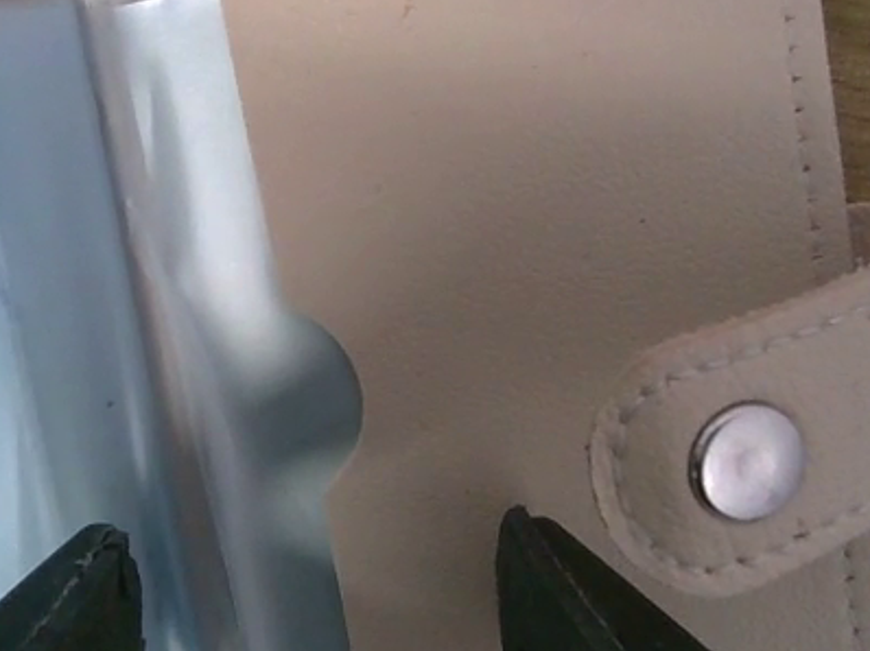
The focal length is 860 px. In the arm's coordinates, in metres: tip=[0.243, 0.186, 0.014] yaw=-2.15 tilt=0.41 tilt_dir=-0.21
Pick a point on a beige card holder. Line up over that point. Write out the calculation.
Beige card holder: at (534, 66)
Where the gripper would land: (326, 555)
Gap right in the picture ~ 0.022 m
Gap up in the picture ~ 0.055 m
Picture right, in the arm's axes = (cos(yaw), sin(yaw)) = (cos(-2.15), sin(-2.15)) = (-0.547, -0.837)
Picture up, in the arm's axes = (-sin(yaw), cos(yaw)) = (0.837, -0.547)
Move = gap right * picture right + gap up * picture up = 0.022 * (-0.547, -0.837) + 0.055 * (0.837, -0.547) = (0.034, -0.048) m
Goal = tip + move = (0.243, 0.186) + (0.034, -0.048) = (0.277, 0.138) m
Length of the move = sqrt(0.034**2 + (-0.048)**2) = 0.059 m
Lined up before moving (within 0.02 m)? 0.059 >= 0.02, so no
